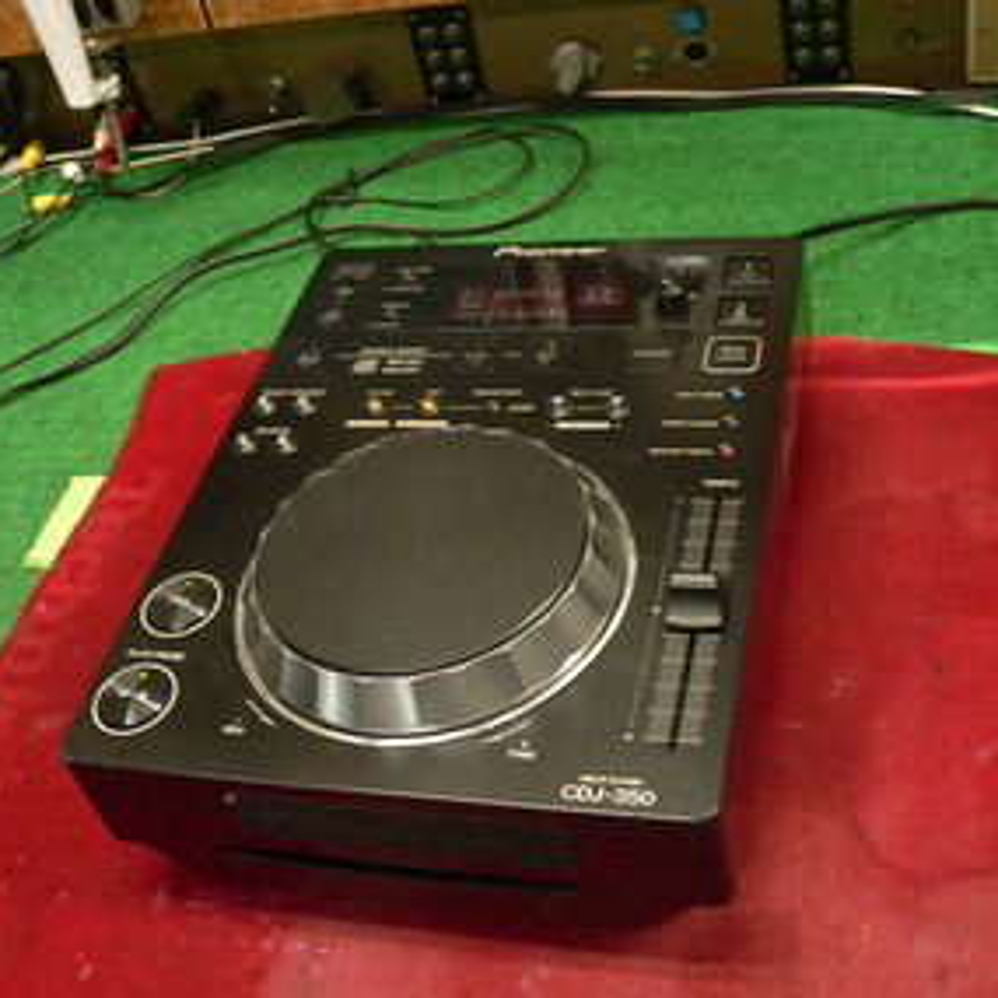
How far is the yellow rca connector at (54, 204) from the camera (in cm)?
90.8
